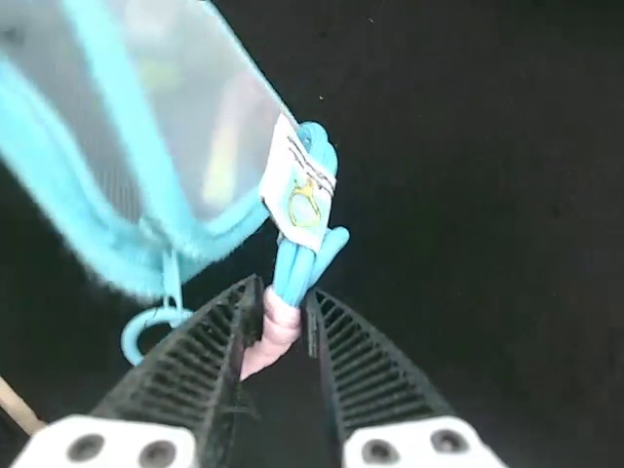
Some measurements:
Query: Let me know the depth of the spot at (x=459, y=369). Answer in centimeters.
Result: 31.3 cm
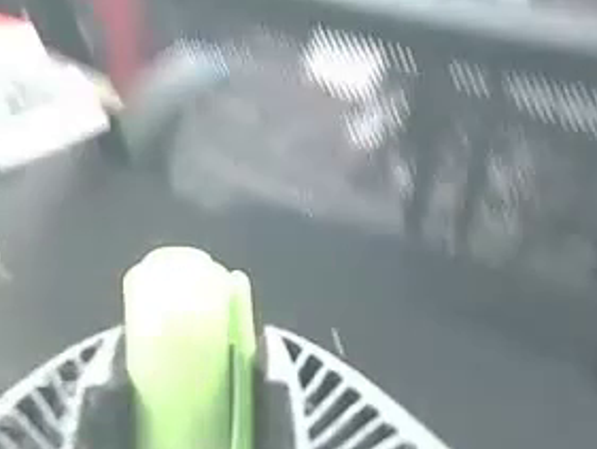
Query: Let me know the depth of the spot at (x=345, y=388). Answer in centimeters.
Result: 12.0 cm
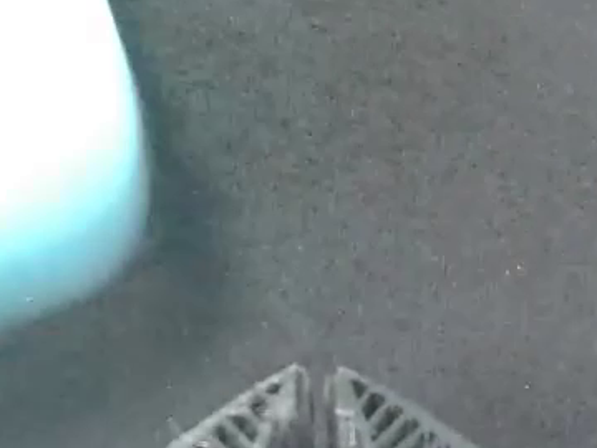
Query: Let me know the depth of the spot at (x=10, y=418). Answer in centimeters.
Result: 19.0 cm
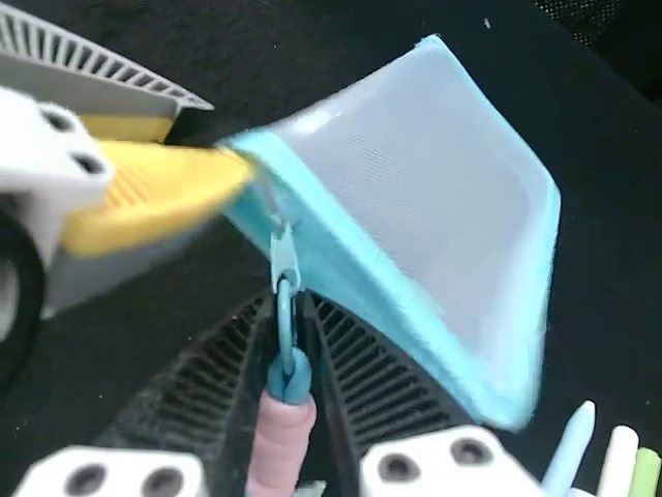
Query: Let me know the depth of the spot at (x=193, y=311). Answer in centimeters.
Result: 23.3 cm
